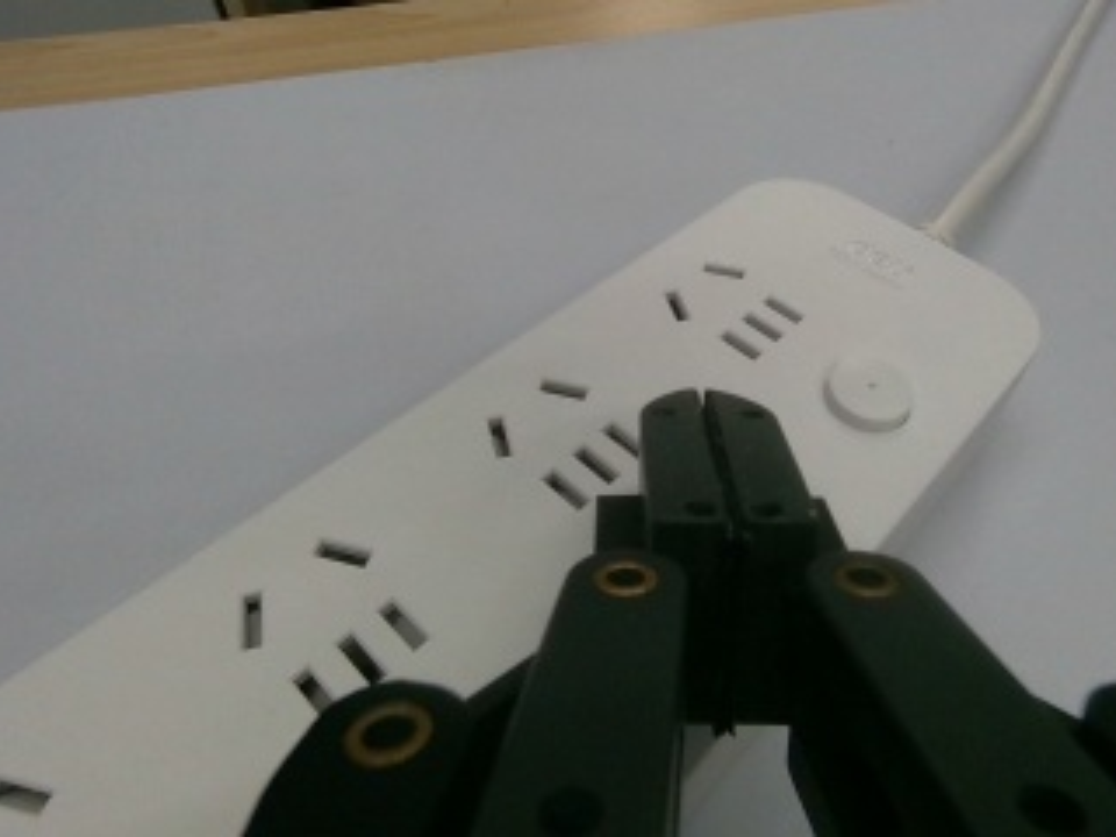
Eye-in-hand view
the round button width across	1.4 cm.
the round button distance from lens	12.4 cm.
